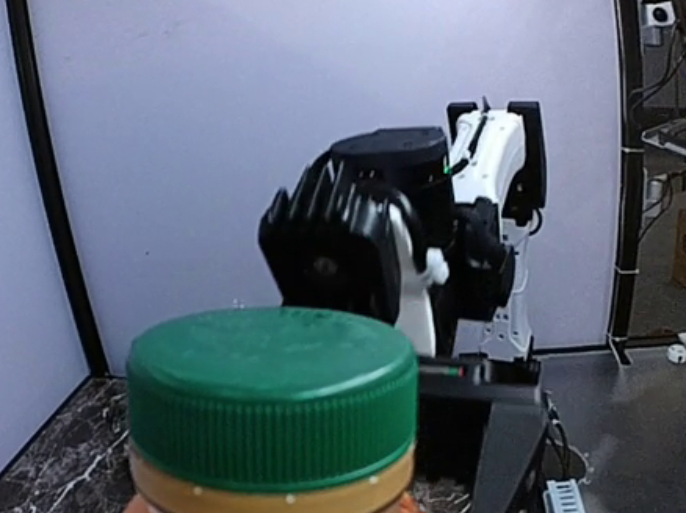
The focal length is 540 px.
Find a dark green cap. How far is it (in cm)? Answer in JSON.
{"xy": [276, 399], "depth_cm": 5.7}
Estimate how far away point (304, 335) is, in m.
0.074
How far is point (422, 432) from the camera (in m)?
0.177
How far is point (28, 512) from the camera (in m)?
0.670
